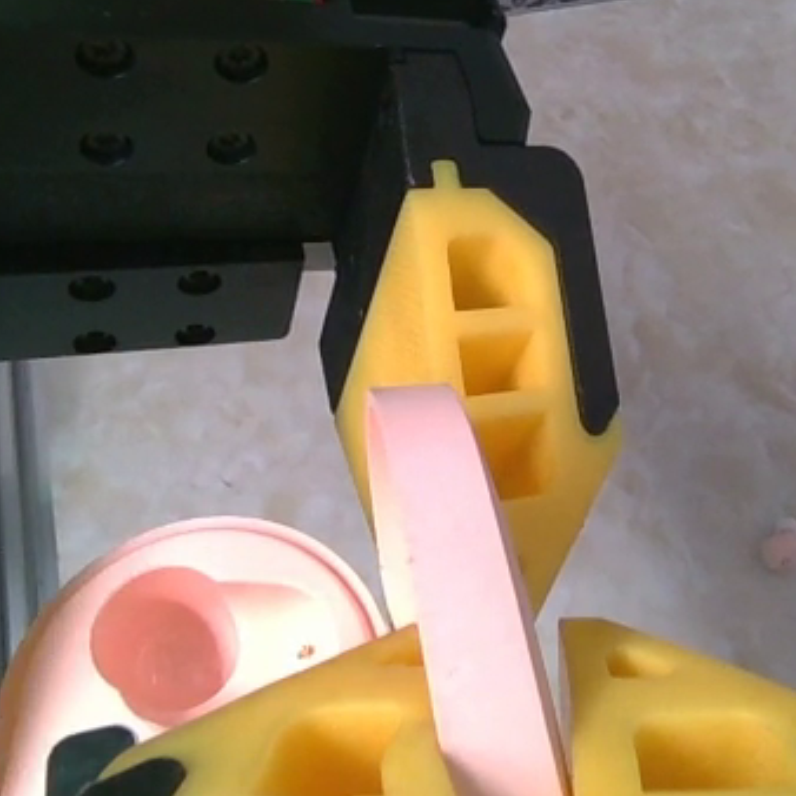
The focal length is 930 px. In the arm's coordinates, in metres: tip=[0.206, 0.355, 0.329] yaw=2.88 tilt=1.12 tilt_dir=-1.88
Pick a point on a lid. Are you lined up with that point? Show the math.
Lid: pixel (458, 611)
Going straight down, the gripper lands at: (534, 661)
Error right in the image ≈ -0.008 m
Error up in the image ≈ -0.006 m (as if seen from straight overhead; perspective puts the point's pixel above the landing spot)
Image right, in the arm's axes = (cos(yaw), sin(yaw)) = (cos(2.88), sin(2.88)) = (-0.966, 0.259)
Image up, in the arm's axes = (-sin(yaw), cos(yaw)) = (-0.259, -0.966)
Move = error right × image right + error up × image up = -0.008 × (-0.966, 0.259) + (-0.006) × (-0.259, -0.966) = (0.009, 0.004) m
New position = tip + move = (0.206, 0.355) + (0.009, 0.004) = (0.215, 0.359) m
Length of the move = √(0.009² + 0.004²) = 0.010 m
Lined up (within 0.02 m)? 0.010 < 0.02, so yes
